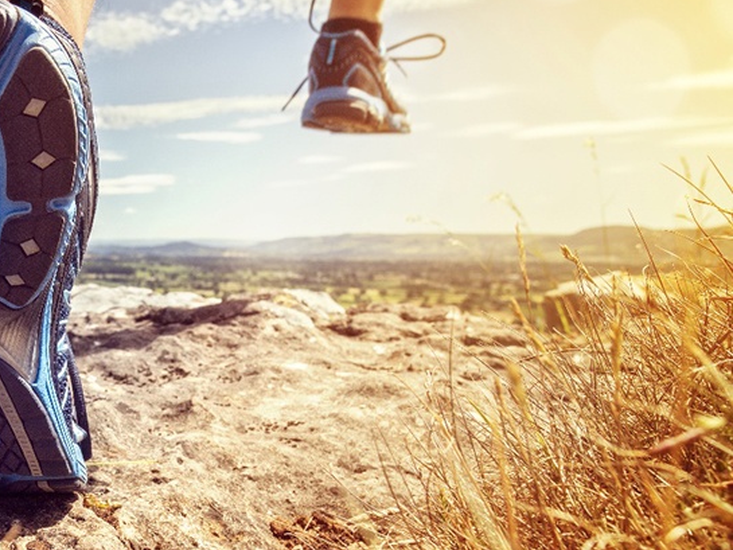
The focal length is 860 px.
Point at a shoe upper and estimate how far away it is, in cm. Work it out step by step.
Location: (350, 66)
Opposite edges: (314, 47), (405, 110)
Apparent size = √((405 - 314)² + (110 - 47)²) = 111 px
Real size ≈ 11.5 cm
Distance = focal length · real size / apparent size = 860 · 11.5 / 111 = 89.1 cm
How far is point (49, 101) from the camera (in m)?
0.45
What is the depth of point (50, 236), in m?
0.45
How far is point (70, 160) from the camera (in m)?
0.45
